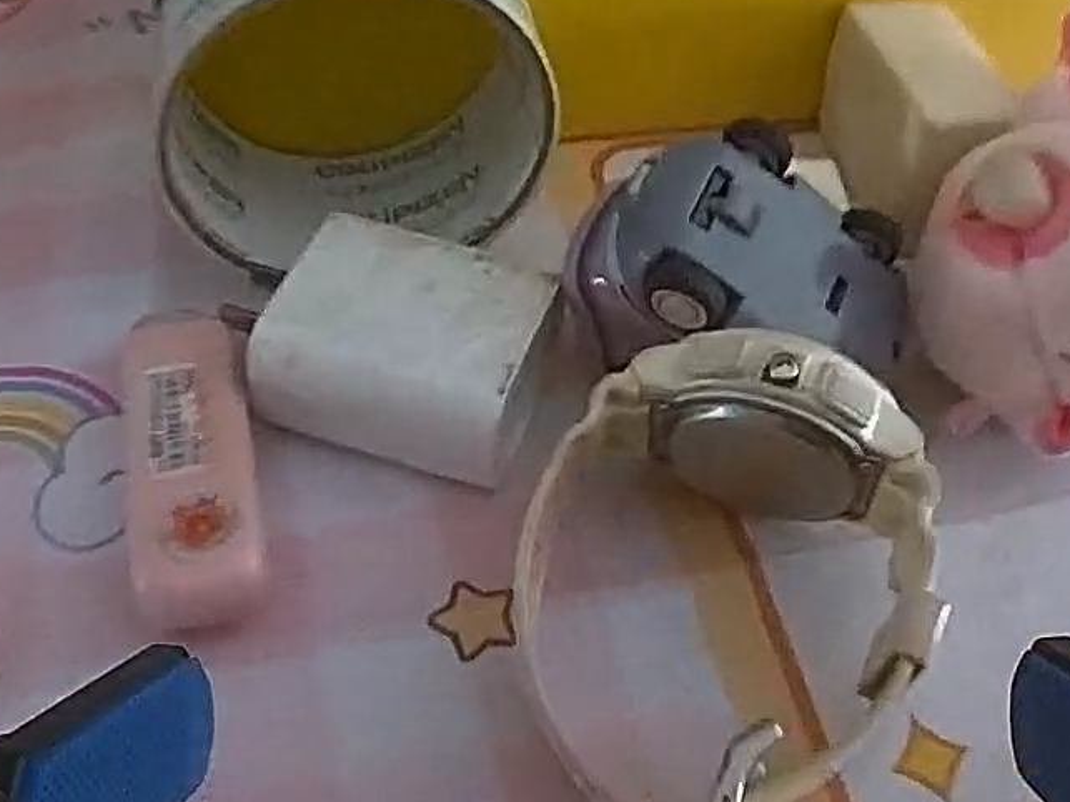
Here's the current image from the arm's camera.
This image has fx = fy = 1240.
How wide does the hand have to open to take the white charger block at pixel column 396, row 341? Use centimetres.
Looks like 5.3 cm.
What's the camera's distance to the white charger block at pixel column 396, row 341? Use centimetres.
It's about 22.4 cm away.
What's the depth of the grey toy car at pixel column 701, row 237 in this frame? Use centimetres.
21.7 cm from the camera.
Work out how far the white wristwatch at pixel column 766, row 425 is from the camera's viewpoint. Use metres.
The camera is 0.205 m from the white wristwatch at pixel column 766, row 425.
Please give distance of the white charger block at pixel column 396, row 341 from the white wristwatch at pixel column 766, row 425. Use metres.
Roughly 0.069 m.
